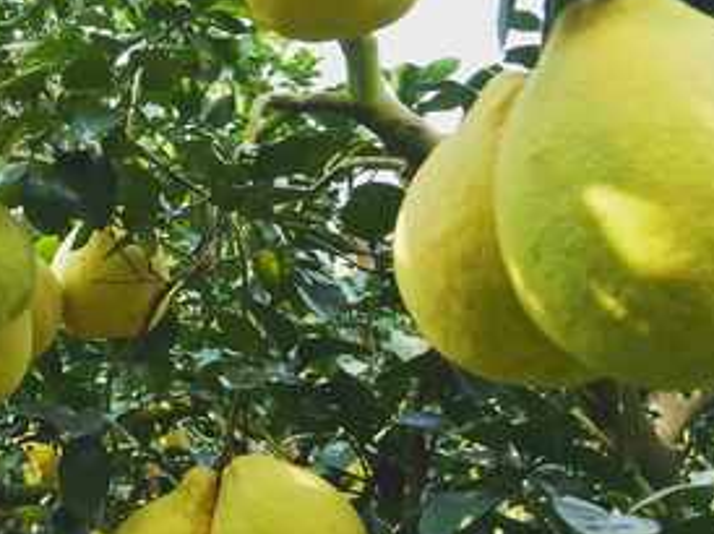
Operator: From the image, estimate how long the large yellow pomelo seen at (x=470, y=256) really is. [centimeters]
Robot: 16.8 cm
